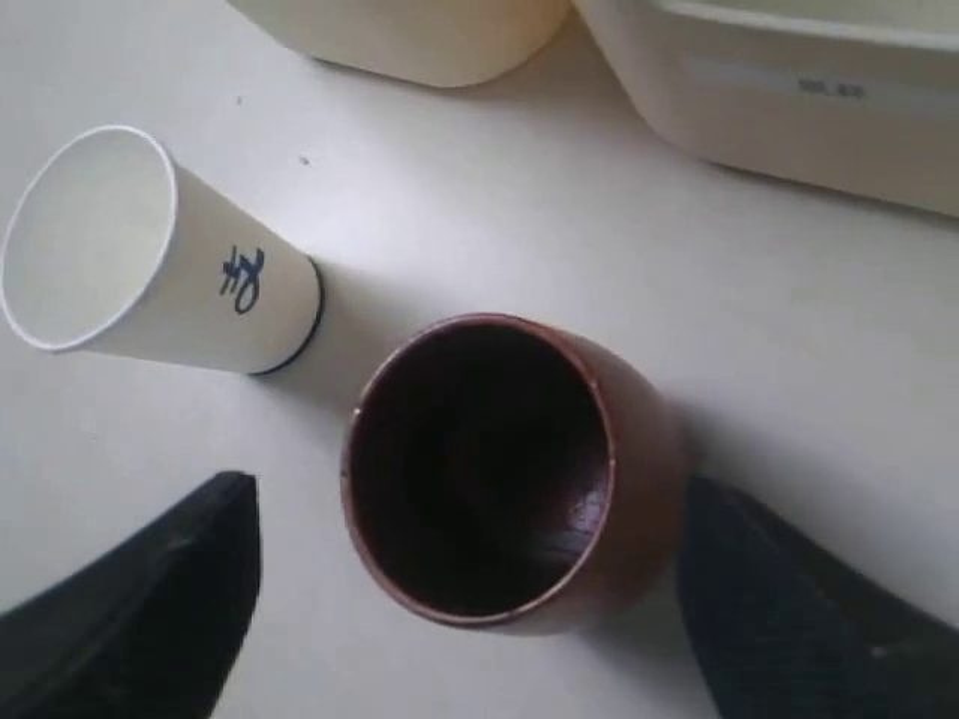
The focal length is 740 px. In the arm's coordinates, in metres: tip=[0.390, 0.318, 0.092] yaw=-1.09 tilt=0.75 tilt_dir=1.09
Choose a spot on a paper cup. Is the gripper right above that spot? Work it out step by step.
Paper cup: pixel (128, 258)
Spot straight below the gripper: (644, 519)
Offset right in the image ≈ -0.175 m
Offset up in the image ≈ 0.090 m
Image right, in the arm's axes = (cos(yaw), sin(yaw)) = (cos(-1.09), sin(-1.09)) = (0.462, -0.887)
Image up, in the arm's axes = (-sin(yaw), cos(yaw)) = (0.887, 0.462)
Move = offset right × image right + offset up × image up = -0.175 × (0.462, -0.887) + 0.090 × (0.887, 0.462) = (-0.001, 0.197) m
Target = tip + move = (0.390, 0.318) + (-0.001, 0.197) = (0.389, 0.515) m
Length of the move = √((-0.001)² + 0.197²) = 0.197 m
Lined up (within 0.02 m)? 0.197 ≥ 0.02, so no
